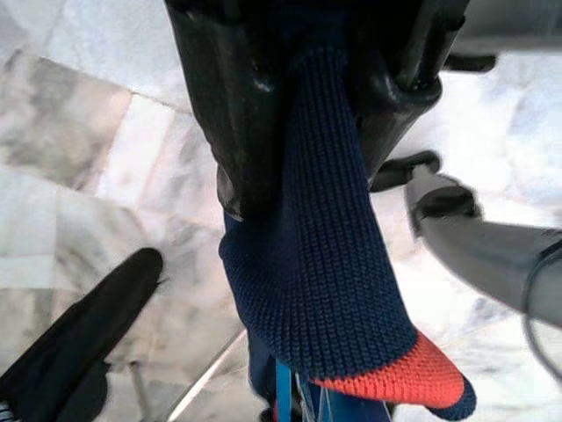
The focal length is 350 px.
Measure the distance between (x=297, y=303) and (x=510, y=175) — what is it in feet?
2.954

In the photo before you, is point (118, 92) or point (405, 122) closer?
point (405, 122)

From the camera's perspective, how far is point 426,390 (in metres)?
0.061

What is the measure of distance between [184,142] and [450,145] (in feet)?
2.005

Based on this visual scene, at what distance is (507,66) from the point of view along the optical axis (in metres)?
0.723

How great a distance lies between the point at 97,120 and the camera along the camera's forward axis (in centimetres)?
85.0

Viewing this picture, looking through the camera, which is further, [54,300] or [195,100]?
[54,300]

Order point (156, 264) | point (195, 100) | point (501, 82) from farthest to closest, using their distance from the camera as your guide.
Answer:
point (156, 264) > point (501, 82) > point (195, 100)

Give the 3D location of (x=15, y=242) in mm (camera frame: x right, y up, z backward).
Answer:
(-742, -74, -985)

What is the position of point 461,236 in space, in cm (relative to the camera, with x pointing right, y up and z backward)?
(18.9, -2.2, -37.1)

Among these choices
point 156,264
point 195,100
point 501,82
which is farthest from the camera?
point 156,264

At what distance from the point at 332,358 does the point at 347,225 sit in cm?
2.1

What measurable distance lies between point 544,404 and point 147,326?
115.9 cm

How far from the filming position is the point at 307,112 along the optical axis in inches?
2.22

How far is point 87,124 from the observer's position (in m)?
0.855

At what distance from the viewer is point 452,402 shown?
73mm

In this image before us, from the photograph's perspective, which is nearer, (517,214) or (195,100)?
(195,100)

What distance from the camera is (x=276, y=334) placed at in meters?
0.060

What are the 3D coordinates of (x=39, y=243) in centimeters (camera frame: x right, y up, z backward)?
(-67.3, -7.8, -98.1)

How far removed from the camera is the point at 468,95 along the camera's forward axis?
749 mm

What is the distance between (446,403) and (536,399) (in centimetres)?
124.9

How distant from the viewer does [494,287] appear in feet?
1.066

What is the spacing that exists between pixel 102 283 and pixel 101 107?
1.354ft
